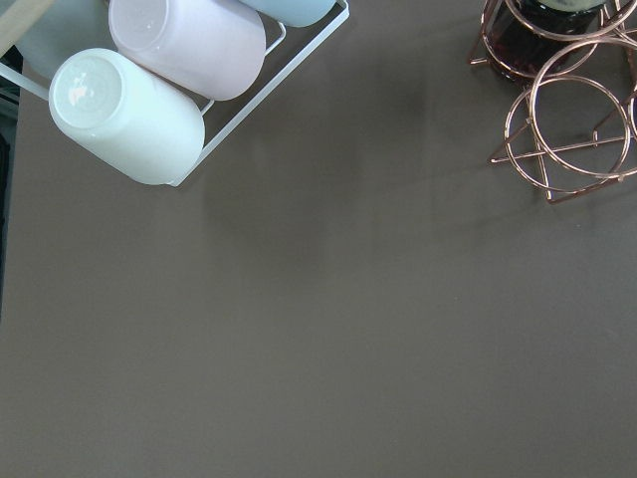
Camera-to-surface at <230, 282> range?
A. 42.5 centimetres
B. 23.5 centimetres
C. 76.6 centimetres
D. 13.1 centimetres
A.

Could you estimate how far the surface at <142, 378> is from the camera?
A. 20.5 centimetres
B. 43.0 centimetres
B.

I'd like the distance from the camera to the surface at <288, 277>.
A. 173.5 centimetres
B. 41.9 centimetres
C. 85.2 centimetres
B.

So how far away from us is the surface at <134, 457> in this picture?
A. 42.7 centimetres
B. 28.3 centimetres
A.

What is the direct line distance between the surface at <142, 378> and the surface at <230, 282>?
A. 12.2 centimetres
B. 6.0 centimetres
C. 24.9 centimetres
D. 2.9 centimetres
A.

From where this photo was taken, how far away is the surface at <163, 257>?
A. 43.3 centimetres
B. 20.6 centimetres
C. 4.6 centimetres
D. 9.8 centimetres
A.

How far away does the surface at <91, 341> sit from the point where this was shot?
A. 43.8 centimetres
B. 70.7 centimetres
A.

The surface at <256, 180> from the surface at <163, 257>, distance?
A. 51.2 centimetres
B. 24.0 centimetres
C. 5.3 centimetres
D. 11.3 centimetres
D.

